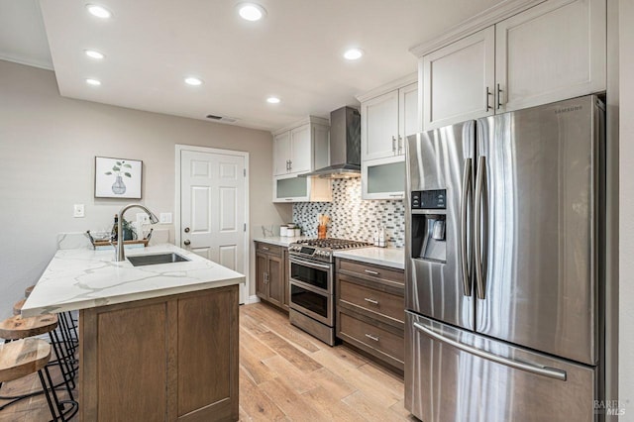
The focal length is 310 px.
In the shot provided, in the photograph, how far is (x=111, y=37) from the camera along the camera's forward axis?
202cm

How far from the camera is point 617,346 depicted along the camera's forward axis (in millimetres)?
1271

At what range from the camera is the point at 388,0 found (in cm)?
167

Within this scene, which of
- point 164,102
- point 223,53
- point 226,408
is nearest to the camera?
point 226,408

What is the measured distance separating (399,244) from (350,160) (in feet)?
3.28

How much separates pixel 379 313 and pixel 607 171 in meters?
1.68

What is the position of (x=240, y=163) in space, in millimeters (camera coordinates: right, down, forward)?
(-1046, -641, 4258)

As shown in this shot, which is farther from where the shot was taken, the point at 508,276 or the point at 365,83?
the point at 365,83

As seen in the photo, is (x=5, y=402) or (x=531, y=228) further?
(x=5, y=402)

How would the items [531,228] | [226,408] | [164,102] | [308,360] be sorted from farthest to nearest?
[164,102], [308,360], [226,408], [531,228]

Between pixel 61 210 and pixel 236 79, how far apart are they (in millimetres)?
2187

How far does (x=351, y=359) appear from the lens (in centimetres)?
271

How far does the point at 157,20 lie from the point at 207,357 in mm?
1979

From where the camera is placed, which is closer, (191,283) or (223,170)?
(191,283)

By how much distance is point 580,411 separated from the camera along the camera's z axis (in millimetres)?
1313

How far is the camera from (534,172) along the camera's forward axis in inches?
56.1

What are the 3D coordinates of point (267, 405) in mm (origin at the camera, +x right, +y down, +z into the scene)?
(-326, 1294, 2078)

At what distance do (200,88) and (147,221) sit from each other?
164 cm

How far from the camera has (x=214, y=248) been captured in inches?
159

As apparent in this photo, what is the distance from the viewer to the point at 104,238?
316cm

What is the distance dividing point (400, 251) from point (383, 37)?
1.80m

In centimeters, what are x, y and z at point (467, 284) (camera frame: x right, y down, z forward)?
(78, 38, 162)

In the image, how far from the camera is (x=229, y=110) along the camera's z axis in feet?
11.7
